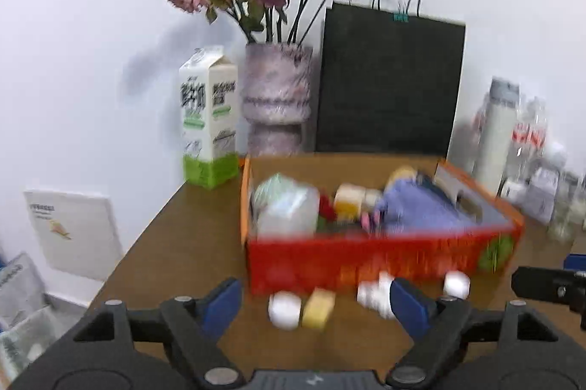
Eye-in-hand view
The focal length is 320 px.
Does the black bag at (391, 83) fall inside the right half of the frame?
A: yes B: no
Answer: A
If the camera can't move and both are equally far away, which of the white ball or the milk carton at (209, 117) would need a more telephoto setting to fill the picture?
A: the white ball B: the milk carton
Answer: A
To correct an aim that landed on the white bottle at (374, 297) when the white ball was the target, which way in the image should it move, right or left?
A: left B: right
Answer: A
